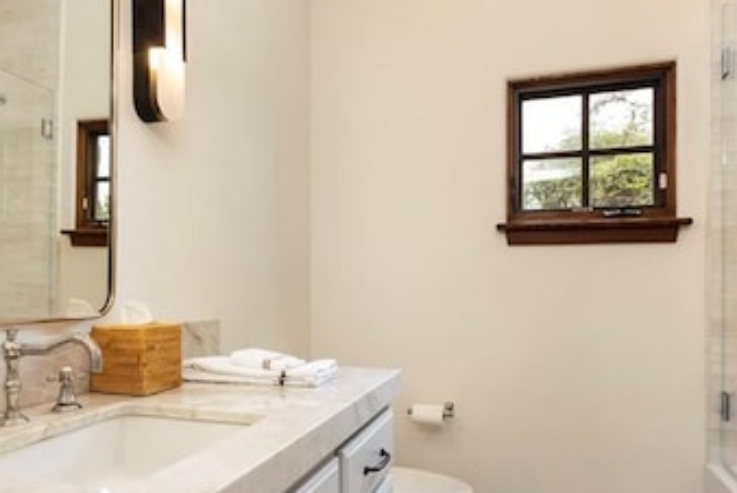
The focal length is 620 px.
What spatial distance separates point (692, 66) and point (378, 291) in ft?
4.61

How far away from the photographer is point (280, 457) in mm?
884

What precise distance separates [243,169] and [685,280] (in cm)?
162

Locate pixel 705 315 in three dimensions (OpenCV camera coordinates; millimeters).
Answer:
(1168, 247, 2328)

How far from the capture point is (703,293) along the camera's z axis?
2330 mm

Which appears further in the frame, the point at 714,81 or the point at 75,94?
the point at 714,81

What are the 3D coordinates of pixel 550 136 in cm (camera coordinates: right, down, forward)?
(70, -43, 255)

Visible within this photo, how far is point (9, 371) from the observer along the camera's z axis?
1.05 meters

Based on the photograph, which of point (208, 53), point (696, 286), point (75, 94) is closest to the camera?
point (75, 94)

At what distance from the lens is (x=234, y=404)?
1.22 meters

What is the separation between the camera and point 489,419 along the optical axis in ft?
8.16

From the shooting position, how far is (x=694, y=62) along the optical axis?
238 cm

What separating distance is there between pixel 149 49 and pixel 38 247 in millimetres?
594

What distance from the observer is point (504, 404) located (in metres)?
2.48

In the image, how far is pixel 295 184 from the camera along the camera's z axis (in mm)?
2599

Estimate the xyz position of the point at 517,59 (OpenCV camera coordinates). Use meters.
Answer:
(0.57, -0.72, 2.54)

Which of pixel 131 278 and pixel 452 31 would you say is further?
pixel 452 31

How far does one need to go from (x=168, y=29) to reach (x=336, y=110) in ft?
4.07

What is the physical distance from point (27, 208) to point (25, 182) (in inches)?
2.1

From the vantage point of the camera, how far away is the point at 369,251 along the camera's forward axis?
2.66 metres

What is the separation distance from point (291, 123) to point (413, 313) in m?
0.93

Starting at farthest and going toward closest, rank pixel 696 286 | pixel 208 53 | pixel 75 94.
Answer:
pixel 696 286 > pixel 208 53 > pixel 75 94
